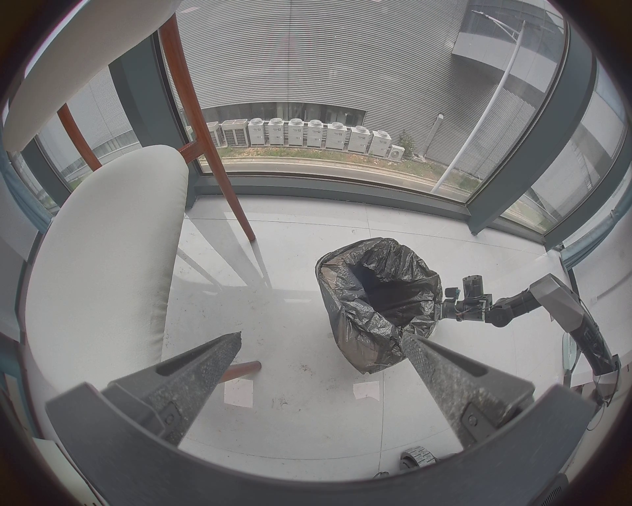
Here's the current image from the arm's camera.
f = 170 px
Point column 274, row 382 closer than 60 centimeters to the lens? Yep.
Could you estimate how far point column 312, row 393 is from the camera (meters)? About 0.404 meters.
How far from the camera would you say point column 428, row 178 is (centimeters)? About 67.2 centimeters.
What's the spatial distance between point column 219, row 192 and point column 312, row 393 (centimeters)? About 84.2 centimeters.
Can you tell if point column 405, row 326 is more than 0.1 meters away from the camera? Yep.
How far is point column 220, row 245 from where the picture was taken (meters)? About 0.587 meters.
